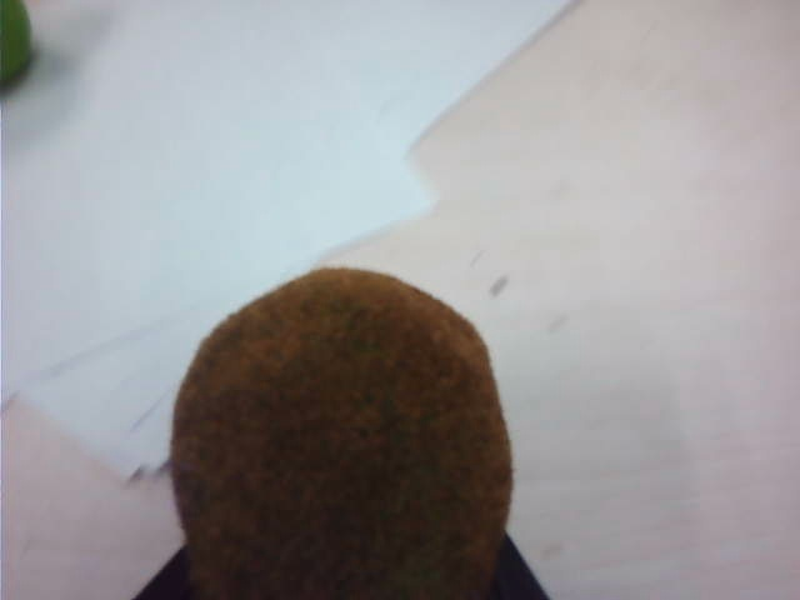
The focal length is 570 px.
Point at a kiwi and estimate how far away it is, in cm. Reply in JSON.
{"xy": [343, 453], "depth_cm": 7.2}
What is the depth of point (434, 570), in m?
0.070
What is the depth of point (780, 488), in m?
0.154
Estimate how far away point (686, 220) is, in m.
0.207
